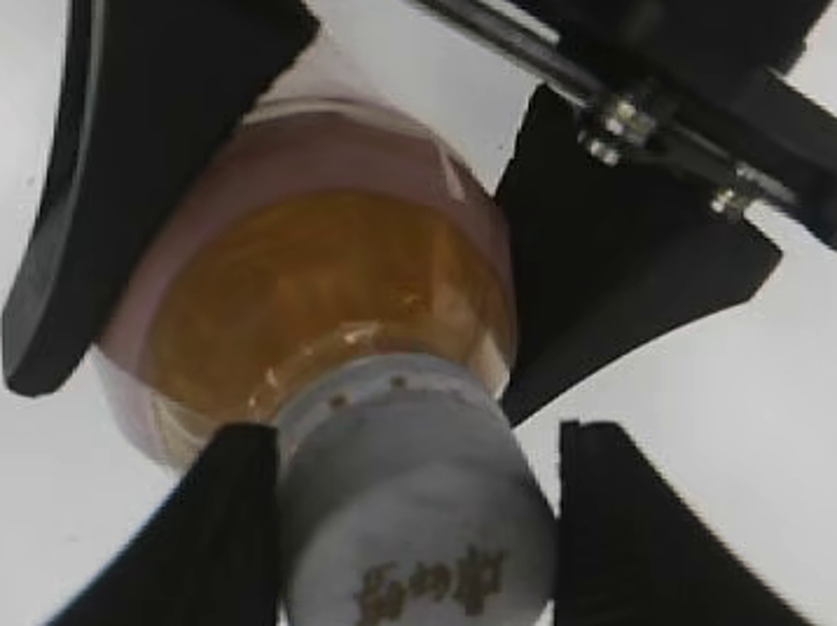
Under 2 centimetres from my fingertips to the white cap at (417, 550)? Yes or no? yes
